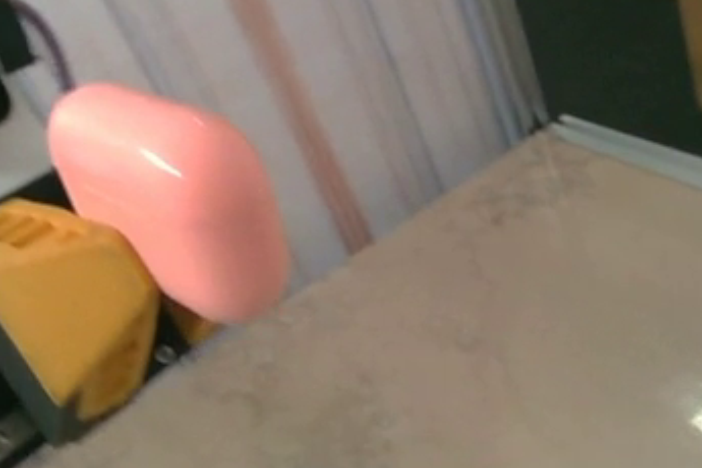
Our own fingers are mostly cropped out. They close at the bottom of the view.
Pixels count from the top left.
The separation between the fingertips and the held case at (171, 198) measures 63 millimetres.
